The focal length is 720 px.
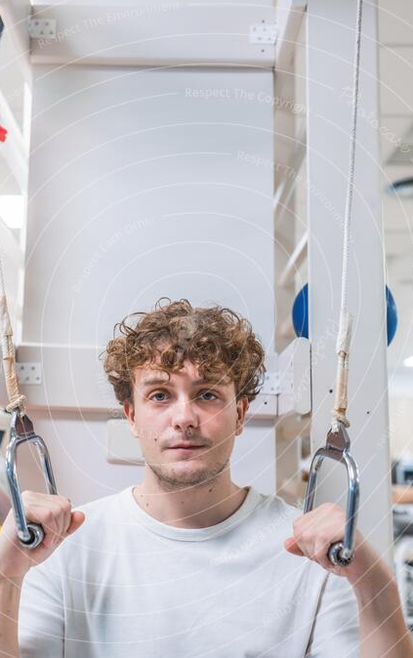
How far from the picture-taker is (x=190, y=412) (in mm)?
712

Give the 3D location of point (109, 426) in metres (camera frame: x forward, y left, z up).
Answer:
(0.87, 0.12, -0.12)

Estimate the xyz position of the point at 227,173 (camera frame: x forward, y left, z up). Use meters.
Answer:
(0.90, -0.03, 0.19)

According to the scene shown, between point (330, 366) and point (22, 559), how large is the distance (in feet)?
1.21

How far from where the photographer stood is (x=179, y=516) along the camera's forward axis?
735mm

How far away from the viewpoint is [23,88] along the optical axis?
3.46ft

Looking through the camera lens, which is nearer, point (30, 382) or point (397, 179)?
point (30, 382)

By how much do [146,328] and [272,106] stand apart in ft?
1.12

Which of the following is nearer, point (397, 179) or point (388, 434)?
point (388, 434)

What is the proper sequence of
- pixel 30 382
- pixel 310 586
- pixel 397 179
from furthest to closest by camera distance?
pixel 397 179, pixel 30 382, pixel 310 586

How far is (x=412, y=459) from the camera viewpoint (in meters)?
4.07

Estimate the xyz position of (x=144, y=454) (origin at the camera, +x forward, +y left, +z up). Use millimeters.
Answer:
(743, 64, -131)

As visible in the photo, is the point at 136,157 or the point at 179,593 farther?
the point at 136,157

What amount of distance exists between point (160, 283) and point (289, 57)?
1.04ft

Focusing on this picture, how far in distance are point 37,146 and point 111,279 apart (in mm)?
192

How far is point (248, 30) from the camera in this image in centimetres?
90

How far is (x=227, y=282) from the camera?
2.87 feet

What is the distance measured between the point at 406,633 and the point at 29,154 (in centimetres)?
68

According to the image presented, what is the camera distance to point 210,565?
0.73m

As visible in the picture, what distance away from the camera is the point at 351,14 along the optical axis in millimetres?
846

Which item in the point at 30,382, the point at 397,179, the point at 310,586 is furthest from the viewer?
the point at 397,179

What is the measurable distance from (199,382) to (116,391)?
0.12 m

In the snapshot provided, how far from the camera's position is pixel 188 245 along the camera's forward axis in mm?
882
